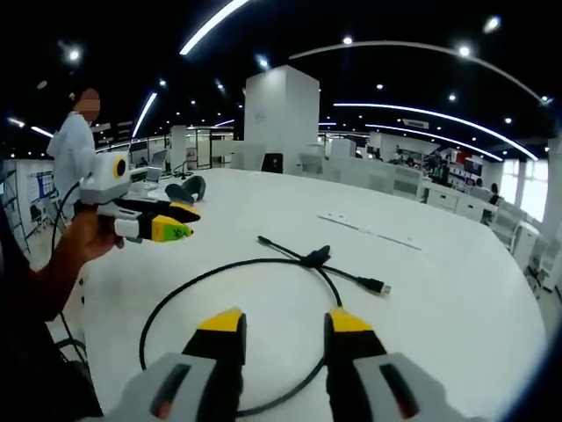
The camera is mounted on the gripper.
Depth estimate for the surface at (224, 238), please. In cm, please. 38 cm
If you measured straight from the surface at (190, 144) to the surface at (224, 238) with a ruler, what would you get in cm? 668 cm
Check whether the distance from the camera to the surface at (218, 206) exceeds 40 cm. Return a boolean. true
Can you tell how far the surface at (414, 138) is from the camera in cm? 465 cm
Is the surface at (133, 156) less than 280 cm from the camera? Return a boolean. false
Is it the surface at (244, 287) or the surface at (273, 141) that's farther from the camera? the surface at (273, 141)
Give me the range from the camera to the surface at (190, 144). In cm, please. 555 cm
